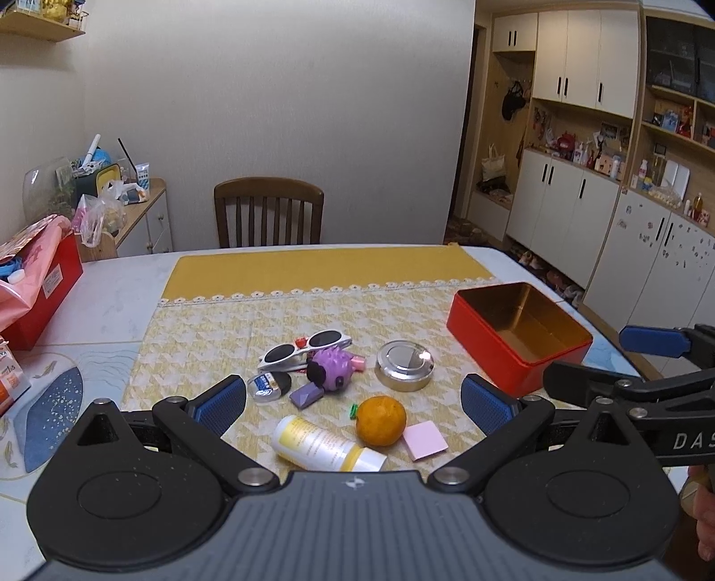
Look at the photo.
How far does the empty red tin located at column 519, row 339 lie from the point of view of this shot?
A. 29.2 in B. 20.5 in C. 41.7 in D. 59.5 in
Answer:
B. 20.5 in
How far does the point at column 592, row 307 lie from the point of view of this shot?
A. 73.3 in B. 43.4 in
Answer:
A. 73.3 in
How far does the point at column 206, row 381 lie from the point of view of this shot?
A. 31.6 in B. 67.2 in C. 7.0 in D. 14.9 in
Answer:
D. 14.9 in
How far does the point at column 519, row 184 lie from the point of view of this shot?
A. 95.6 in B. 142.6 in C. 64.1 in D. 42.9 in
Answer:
A. 95.6 in
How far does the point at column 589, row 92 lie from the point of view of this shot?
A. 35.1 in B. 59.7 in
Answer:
B. 59.7 in
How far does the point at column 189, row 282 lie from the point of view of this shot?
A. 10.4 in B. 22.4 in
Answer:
B. 22.4 in
